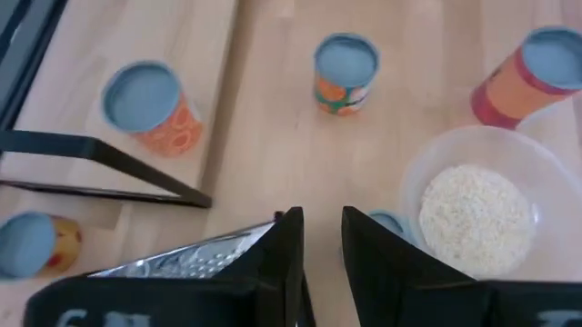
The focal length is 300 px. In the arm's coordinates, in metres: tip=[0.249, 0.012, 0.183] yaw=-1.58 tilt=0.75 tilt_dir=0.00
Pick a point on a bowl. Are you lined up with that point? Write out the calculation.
Bowl: at (482, 218)
Spot straight below the gripper: (307, 263)
Offset right in the image ≈ 0.169 m
Offset up in the image ≈ 0.039 m
Image right, in the arm's axes = (cos(yaw), sin(yaw)) = (cos(-1.58), sin(-1.58)) = (-0.009, -1.000)
Image up, in the arm's axes = (-sin(yaw), cos(yaw)) = (1.000, -0.009)
Move = offset right * image right + offset up * image up = 0.169 * (-0.009, -1.000) + 0.039 * (1.000, -0.009) = (0.037, -0.169) m
Goal = tip + move = (0.249, 0.012) + (0.037, -0.169) = (0.286, -0.157) m
Length of the move = sqrt(0.037^2 + (-0.169)^2) = 0.173 m
Lined up (within 0.02 m)? 0.173 >= 0.02, so no
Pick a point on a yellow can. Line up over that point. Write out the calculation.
Yellow can: at (32, 243)
Spot straight below the gripper: (307, 263)
Offset right in the image ≈ -0.256 m
Offset up in the image ≈ 0.015 m
Image right, in the arm's axes = (cos(yaw), sin(yaw)) = (cos(-1.58), sin(-1.58)) = (-0.009, -1.000)
Image up, in the arm's axes = (-sin(yaw), cos(yaw)) = (1.000, -0.009)
Move = offset right * image right + offset up * image up = -0.256 * (-0.009, -1.000) + 0.015 * (1.000, -0.009) = (0.017, 0.256) m
Goal = tip + move = (0.249, 0.012) + (0.017, 0.256) = (0.266, 0.268) m
Length of the move = sqrt(0.017^2 + 0.256^2) = 0.257 m
Lined up before the move (within 0.02 m)? 0.257 >= 0.02, so no
